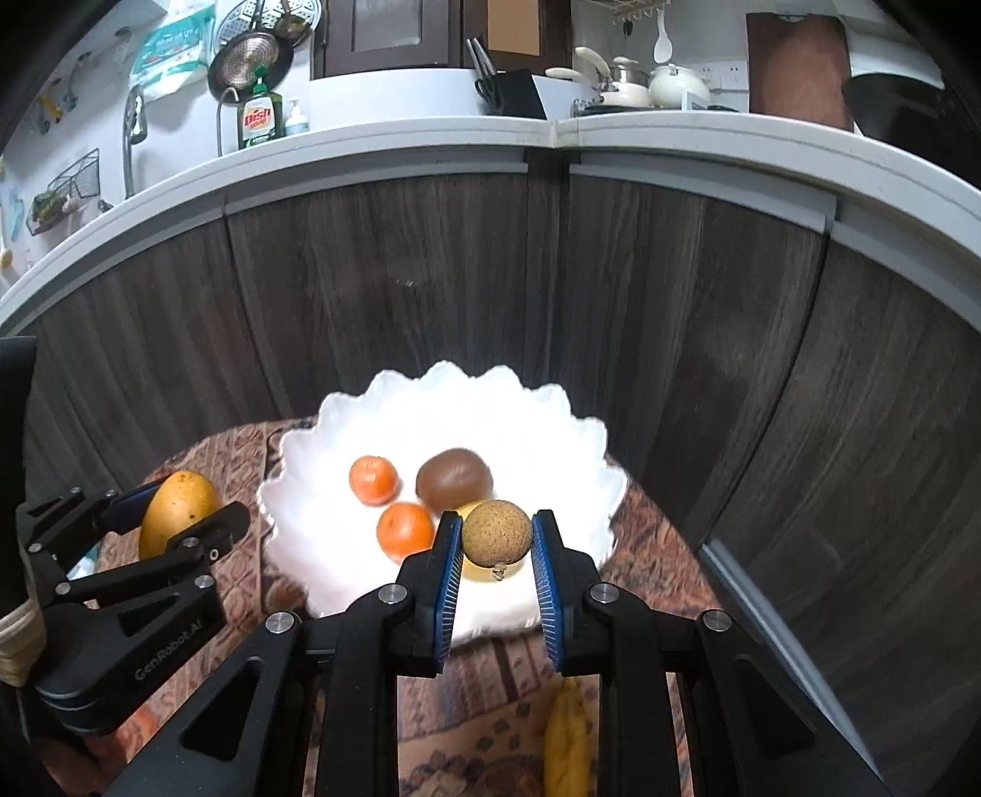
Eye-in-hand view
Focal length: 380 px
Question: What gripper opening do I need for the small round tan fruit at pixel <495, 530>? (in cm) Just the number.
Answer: 2.3

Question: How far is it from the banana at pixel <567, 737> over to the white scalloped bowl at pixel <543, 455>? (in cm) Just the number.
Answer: 23.9

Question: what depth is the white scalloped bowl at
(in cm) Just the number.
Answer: 34.3

